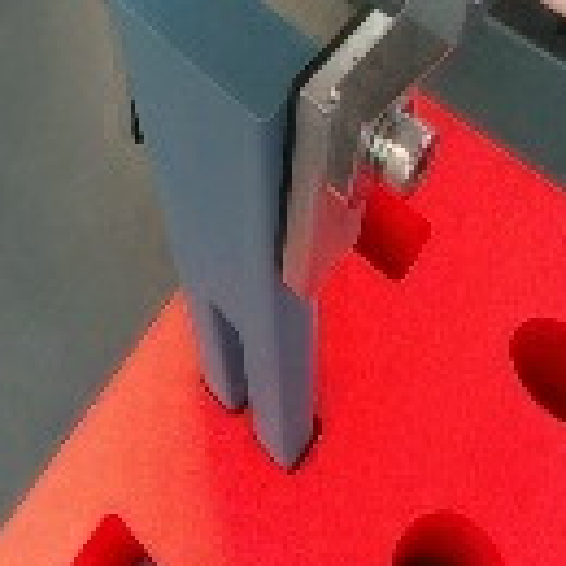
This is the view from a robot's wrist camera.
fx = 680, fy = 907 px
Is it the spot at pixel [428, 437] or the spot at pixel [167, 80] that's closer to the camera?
The spot at pixel [167, 80]
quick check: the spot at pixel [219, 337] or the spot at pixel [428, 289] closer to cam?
The spot at pixel [219, 337]
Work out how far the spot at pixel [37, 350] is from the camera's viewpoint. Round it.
12in
